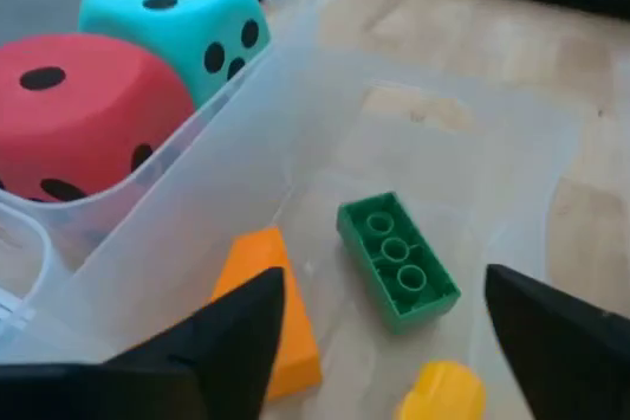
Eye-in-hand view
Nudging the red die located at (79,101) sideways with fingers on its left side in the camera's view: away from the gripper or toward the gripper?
toward the gripper

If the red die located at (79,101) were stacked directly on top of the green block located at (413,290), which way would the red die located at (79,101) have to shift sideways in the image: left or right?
right

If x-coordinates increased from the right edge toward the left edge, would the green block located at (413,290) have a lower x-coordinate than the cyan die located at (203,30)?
yes

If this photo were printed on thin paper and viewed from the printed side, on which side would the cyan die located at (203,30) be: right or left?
left

